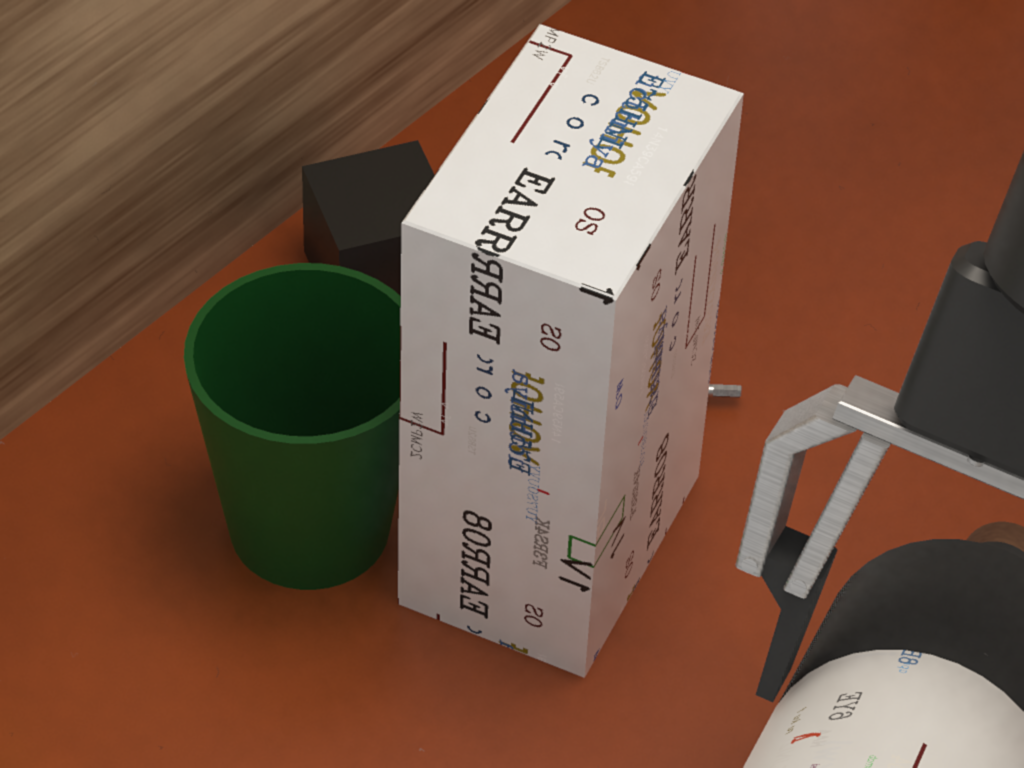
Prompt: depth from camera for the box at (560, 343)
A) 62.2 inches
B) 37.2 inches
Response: B

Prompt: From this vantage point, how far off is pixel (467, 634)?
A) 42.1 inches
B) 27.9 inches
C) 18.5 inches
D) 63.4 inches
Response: A

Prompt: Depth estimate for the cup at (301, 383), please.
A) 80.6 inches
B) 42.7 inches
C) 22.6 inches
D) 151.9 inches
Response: B

